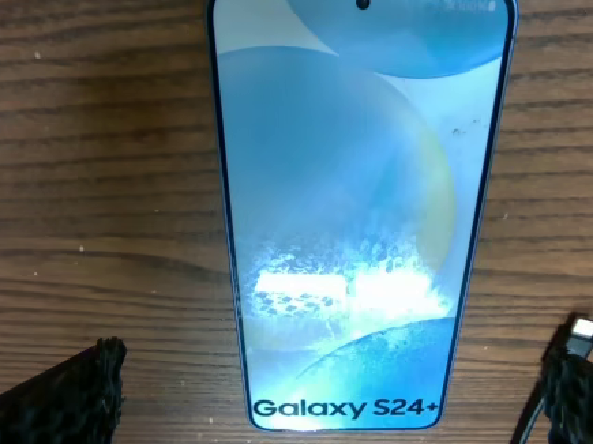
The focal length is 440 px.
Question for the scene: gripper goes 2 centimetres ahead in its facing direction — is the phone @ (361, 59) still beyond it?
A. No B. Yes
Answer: B.
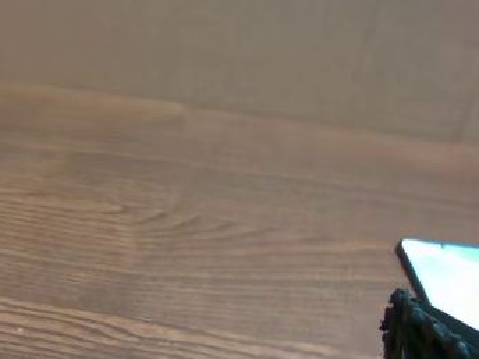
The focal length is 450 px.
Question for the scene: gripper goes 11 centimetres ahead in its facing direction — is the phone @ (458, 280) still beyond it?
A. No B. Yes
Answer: B.
